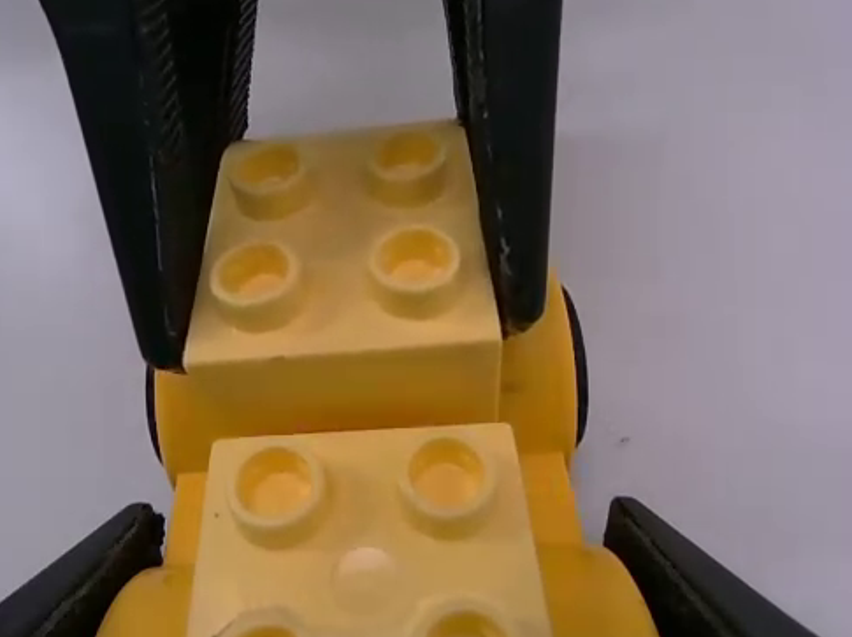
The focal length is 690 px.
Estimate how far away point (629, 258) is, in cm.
14.5
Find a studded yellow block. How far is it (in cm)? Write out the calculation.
Pixel: (345, 316)
Opposite edges: (195, 308), (488, 278)
Span in pixels = √((488 - 195)² + (308 - 278)²) = 295 px
True span ≈ 3.4 cm
Distance = focal length · true span / span in pixels = 690 · 3.4 / 295 = 8.0 cm
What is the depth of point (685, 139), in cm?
17.0
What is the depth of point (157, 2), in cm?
7.4
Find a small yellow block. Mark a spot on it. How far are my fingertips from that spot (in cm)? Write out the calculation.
Where the fingertips would meet: at (384, 541), depth ≈ 9.5 cm
Small yellow block: at (368, 571), depth ≈ 6.0 cm
Ahead = object depth - fingertip depth = 6.0 - 9.5 = -3.5 cm
Right of the fingertips ≈ -0.2 cm
Down from the fingertips ≈ -1.0 cm
Straight-line distance = √(ahead² + right² + down²) = √((-3.5)² + (-0.2)² + (-1.0)²) = 3.6 cm
